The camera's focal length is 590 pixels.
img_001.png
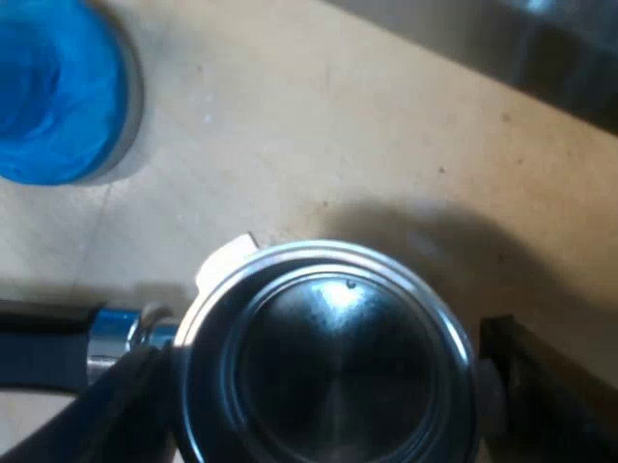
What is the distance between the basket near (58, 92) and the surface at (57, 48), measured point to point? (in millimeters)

10 millimetres

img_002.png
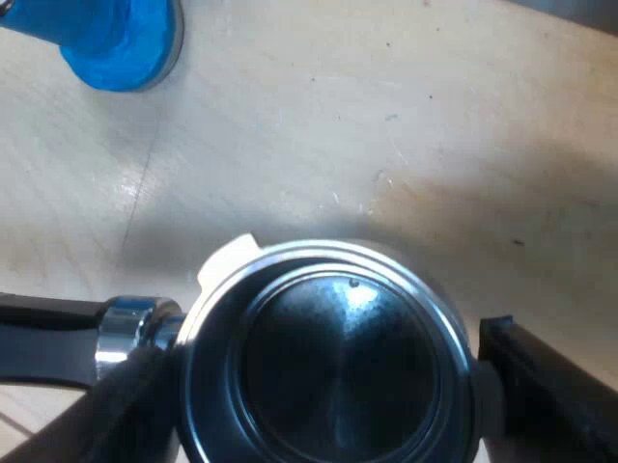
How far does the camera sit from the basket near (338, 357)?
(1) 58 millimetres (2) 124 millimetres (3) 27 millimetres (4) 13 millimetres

2

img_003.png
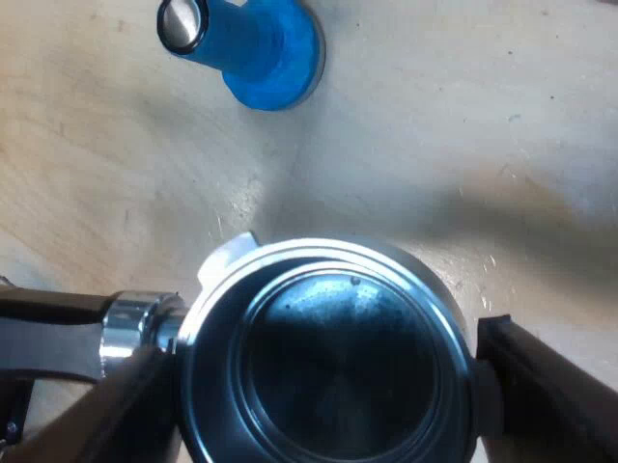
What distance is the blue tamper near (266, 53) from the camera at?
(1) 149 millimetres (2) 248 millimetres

2

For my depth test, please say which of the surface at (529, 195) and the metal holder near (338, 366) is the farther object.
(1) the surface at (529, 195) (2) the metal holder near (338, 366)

1

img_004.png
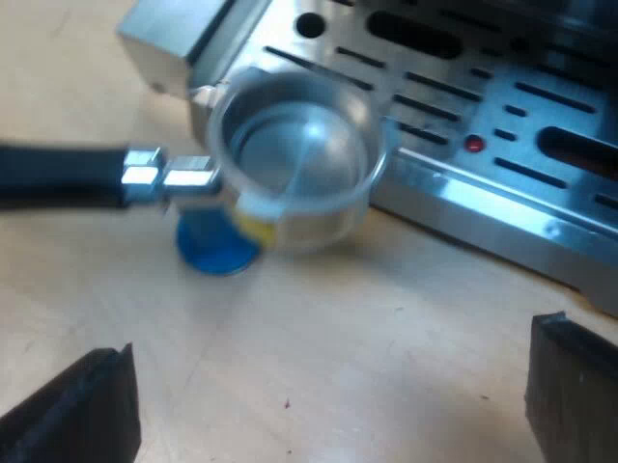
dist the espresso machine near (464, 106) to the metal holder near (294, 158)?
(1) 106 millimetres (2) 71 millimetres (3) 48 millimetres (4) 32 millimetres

1

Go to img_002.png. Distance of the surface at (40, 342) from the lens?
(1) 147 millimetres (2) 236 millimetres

1

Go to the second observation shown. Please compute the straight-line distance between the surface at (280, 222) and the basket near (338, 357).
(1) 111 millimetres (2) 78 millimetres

1

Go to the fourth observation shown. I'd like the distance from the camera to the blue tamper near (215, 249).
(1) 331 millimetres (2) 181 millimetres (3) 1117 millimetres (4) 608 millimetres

1

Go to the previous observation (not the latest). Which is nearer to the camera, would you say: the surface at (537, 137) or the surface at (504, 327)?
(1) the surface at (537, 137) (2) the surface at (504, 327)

2

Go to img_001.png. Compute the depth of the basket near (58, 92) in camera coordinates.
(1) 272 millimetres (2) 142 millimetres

2

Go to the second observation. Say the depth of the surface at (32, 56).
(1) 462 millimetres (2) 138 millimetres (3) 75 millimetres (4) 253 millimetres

4

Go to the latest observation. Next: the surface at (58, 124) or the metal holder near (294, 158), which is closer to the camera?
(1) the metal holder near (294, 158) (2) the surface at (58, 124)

1

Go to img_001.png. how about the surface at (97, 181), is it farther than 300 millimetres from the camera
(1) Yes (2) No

2

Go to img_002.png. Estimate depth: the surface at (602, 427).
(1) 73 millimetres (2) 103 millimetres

1

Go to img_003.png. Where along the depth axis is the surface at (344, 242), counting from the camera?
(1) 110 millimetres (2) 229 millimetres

1

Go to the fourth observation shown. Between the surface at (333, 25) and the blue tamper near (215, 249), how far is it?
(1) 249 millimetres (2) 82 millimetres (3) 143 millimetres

3

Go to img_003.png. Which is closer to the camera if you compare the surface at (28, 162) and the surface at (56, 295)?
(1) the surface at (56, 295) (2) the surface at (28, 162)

1

